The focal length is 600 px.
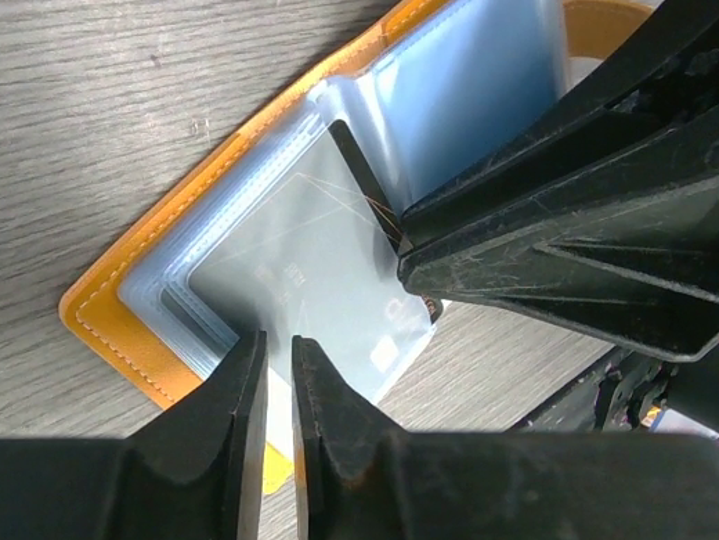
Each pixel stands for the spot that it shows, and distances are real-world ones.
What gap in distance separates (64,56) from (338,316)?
9.5 centimetres

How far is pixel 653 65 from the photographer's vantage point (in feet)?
0.486

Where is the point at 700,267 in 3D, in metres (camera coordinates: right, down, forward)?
(0.082, 0.000, 0.156)

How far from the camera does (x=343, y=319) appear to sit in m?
0.170

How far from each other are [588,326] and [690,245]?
31 mm

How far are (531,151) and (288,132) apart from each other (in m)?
0.064

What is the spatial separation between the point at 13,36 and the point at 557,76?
0.149 metres

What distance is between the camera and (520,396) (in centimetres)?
31.9

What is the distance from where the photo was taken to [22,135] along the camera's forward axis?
10.4cm

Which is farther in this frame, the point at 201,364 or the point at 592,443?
the point at 201,364

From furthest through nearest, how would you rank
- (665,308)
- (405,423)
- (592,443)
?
(405,423) > (665,308) > (592,443)

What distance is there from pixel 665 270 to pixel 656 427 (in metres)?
0.373

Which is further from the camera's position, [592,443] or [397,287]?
[397,287]

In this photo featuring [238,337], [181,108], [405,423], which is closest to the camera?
[181,108]

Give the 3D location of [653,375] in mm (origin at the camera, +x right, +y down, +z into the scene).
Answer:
(202, 74, 441)

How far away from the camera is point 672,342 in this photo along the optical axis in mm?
167

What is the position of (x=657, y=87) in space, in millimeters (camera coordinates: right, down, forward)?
(70, -43, 150)

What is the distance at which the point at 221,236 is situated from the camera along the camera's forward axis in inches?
5.25

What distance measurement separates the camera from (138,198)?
12.6 centimetres

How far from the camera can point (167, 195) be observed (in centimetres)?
12.8

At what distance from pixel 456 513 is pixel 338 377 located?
78 millimetres

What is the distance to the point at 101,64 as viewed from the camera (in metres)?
0.110

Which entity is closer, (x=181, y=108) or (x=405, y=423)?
(x=181, y=108)
